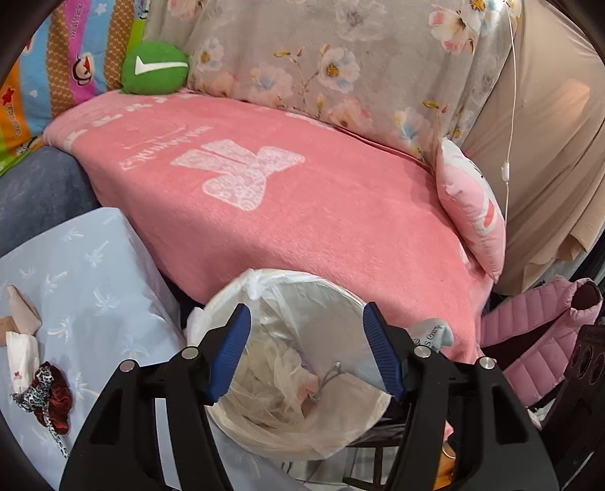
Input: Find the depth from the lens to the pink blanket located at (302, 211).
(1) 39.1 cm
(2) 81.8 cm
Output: (1)
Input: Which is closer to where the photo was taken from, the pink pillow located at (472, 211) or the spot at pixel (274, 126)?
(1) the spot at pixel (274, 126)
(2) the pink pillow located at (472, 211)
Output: (2)
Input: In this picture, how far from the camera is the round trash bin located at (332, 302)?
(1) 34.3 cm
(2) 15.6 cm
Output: (1)
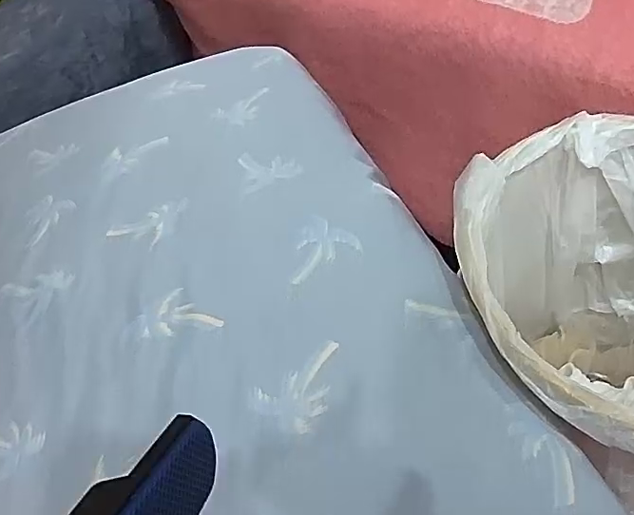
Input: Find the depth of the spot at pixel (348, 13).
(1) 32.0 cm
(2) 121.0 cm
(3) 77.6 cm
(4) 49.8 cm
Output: (4)
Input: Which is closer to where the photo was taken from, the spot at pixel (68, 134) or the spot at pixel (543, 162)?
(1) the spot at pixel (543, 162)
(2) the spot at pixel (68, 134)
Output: (1)
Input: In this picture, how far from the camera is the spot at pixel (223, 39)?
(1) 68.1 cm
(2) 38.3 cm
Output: (1)
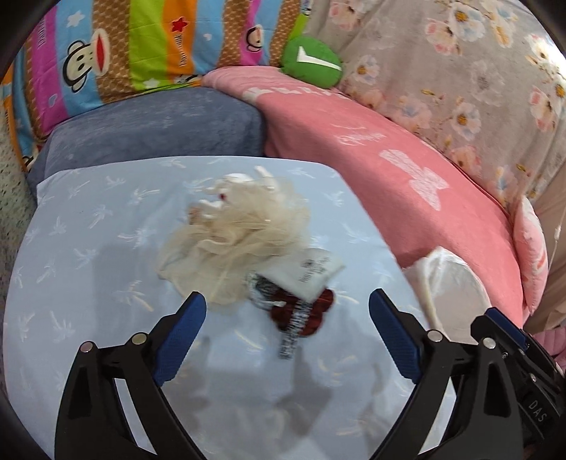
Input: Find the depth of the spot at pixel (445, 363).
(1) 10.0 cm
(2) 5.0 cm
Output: (2)
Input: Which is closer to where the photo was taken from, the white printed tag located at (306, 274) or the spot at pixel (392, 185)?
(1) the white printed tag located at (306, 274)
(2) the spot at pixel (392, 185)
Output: (1)
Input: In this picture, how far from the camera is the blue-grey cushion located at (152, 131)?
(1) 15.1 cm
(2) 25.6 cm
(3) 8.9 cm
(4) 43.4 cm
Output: (4)
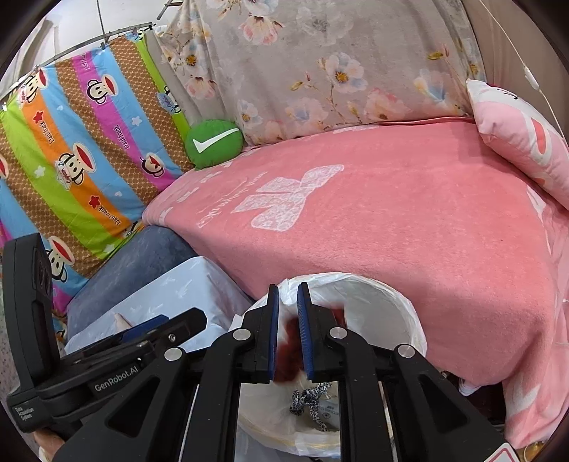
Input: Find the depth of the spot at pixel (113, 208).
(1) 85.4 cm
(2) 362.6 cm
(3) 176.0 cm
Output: (1)
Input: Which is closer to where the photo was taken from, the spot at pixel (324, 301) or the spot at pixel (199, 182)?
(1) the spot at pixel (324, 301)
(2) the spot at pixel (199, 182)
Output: (1)
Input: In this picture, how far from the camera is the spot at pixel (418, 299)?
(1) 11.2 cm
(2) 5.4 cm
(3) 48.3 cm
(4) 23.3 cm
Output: (4)
